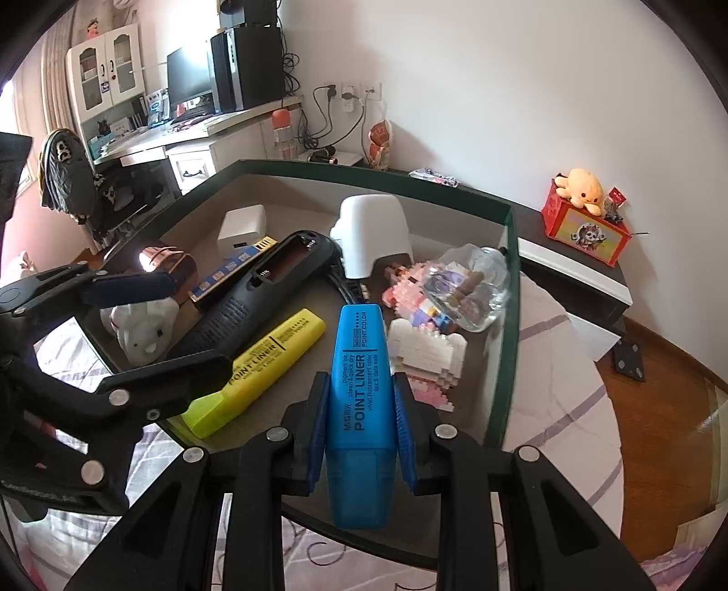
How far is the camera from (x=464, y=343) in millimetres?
144

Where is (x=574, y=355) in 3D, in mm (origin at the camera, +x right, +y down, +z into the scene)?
(161, 33, 161)

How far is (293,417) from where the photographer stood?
9.1 centimetres

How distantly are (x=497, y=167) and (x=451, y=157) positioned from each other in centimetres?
19.0

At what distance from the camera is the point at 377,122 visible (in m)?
0.964

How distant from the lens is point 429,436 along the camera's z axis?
0.257 feet

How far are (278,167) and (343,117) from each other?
999 mm

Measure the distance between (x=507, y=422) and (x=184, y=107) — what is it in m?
1.999

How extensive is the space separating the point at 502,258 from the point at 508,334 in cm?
5.5

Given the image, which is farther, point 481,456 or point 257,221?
point 257,221

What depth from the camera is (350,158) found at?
1.062m

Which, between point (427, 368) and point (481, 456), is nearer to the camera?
point (481, 456)

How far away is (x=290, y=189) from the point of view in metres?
0.262

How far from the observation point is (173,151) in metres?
0.765

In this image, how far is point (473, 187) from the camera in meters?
1.006

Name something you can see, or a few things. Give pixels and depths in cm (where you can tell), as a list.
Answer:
- blue highlighter (359, 364): 11.6 cm
- white plastic housing (370, 234): 17.3 cm
- black remote shell (255, 300): 17.2 cm
- plush toy (582, 189): 62.7 cm
- yellow highlighter (259, 364): 14.8 cm
- clear bottle (472, 287)

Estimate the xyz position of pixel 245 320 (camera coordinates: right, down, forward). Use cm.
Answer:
(-7.0, 0.6, 16.6)

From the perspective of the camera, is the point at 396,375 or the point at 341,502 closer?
the point at 341,502
